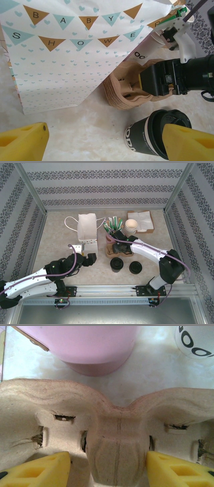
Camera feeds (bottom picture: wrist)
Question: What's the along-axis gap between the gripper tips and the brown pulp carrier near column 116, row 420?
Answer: Approx. 0.8 cm.

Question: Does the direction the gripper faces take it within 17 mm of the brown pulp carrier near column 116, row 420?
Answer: nope

